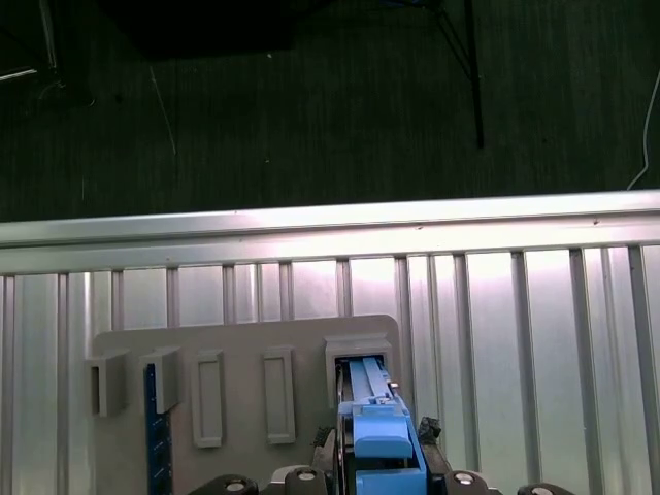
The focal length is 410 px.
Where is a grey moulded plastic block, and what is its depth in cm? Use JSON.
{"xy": [207, 373], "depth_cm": 26.0}
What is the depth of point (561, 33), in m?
1.08
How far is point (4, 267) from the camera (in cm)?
28.0
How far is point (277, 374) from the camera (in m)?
0.26
